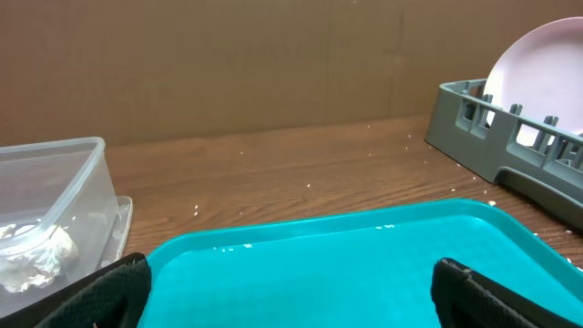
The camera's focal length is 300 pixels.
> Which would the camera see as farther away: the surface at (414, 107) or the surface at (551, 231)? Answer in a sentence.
Seen from the camera, of the surface at (414, 107) and the surface at (551, 231) the further one is the surface at (414, 107).
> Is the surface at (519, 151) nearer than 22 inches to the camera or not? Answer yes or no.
yes
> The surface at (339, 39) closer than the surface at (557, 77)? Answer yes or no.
no
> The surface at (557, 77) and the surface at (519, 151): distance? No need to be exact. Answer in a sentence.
Between the surface at (557, 77) and the surface at (519, 151), the distance is 6 inches.
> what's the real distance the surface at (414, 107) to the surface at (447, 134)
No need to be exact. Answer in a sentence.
The distance of the surface at (414, 107) from the surface at (447, 134) is about 7 inches.
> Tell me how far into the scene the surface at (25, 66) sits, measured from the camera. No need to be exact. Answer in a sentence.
The surface at (25, 66) has a depth from the camera of 19 inches.
